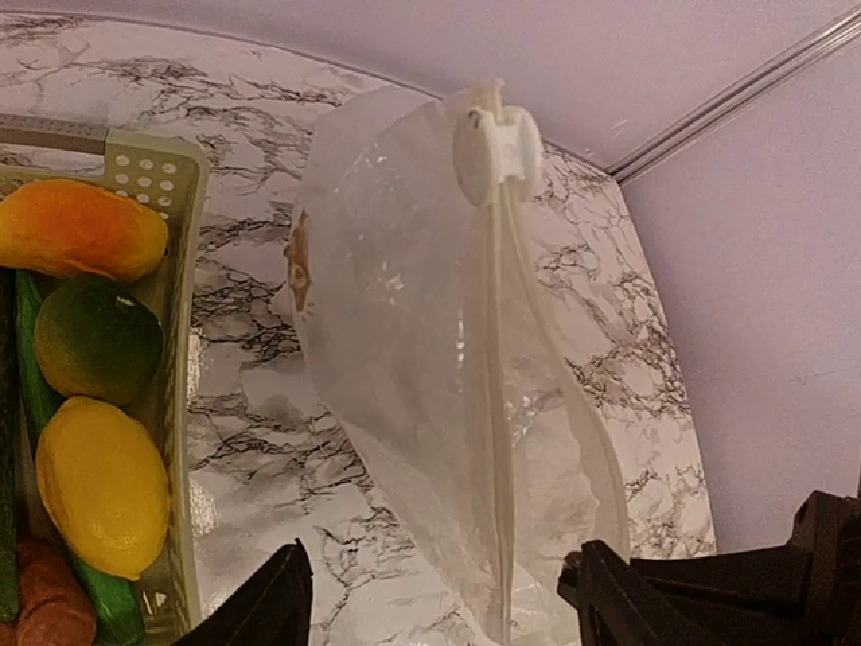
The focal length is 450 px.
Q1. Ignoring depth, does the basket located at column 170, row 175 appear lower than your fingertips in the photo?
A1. No.

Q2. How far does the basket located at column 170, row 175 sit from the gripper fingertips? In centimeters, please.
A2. 25.3 centimeters away.

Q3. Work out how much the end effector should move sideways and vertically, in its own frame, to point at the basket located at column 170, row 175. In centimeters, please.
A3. Move 16.0 centimeters left and 7.7 centimeters up.

